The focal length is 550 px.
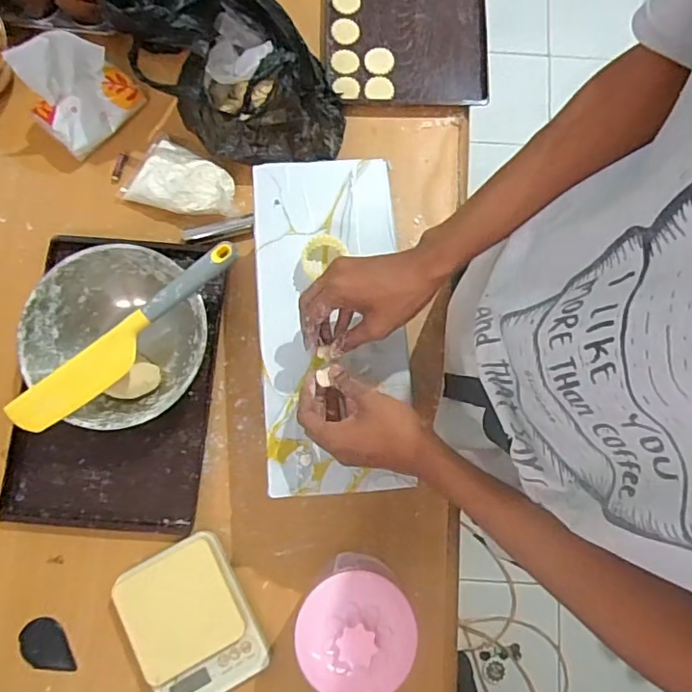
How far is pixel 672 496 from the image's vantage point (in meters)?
0.282

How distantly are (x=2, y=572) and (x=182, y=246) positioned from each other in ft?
1.518

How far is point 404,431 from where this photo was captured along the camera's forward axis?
0.485 meters

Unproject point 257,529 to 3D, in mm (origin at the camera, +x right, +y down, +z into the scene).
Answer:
(-112, 233, 712)

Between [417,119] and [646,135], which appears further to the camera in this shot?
[417,119]

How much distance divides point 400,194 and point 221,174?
25.2 cm

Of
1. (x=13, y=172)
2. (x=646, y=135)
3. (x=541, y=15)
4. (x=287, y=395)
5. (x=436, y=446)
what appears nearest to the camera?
(x=646, y=135)

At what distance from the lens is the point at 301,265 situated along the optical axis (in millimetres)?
613

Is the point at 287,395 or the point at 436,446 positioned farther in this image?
the point at 287,395

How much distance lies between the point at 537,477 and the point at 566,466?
0.074ft

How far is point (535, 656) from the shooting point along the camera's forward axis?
52.77 inches

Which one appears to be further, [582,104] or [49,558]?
[49,558]

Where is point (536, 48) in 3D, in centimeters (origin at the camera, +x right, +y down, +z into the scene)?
(58.3, -91.1, 163.6)

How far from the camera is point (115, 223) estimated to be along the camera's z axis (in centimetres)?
76.9

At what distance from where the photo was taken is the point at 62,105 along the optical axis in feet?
2.400

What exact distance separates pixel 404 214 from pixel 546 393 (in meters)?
0.473

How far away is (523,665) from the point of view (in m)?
1.339

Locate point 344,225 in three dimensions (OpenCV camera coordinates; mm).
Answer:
(-1, -139, 625)

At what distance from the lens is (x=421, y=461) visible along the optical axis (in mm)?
469

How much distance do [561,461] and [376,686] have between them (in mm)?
305

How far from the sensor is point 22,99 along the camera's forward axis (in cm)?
78.1

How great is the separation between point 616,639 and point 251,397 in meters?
0.499

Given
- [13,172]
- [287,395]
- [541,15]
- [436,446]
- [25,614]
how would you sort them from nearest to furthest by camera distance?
1. [436,446]
2. [287,395]
3. [25,614]
4. [13,172]
5. [541,15]
